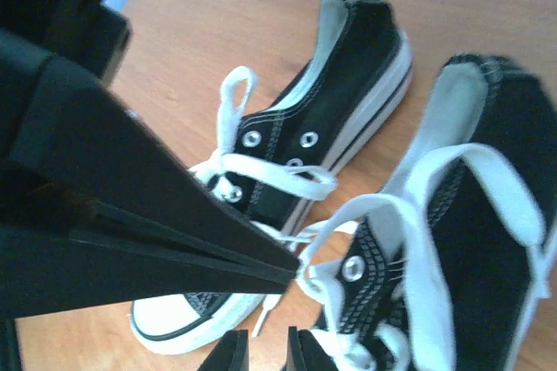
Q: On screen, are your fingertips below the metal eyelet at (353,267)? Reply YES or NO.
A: YES
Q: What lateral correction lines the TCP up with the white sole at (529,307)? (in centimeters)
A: 9.9 right
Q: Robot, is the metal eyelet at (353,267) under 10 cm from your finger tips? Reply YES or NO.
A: YES
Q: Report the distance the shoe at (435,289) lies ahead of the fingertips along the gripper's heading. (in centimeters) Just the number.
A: 3.2
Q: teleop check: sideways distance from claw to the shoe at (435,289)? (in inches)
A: 2.3 right
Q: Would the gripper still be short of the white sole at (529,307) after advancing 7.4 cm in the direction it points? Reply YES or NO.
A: NO
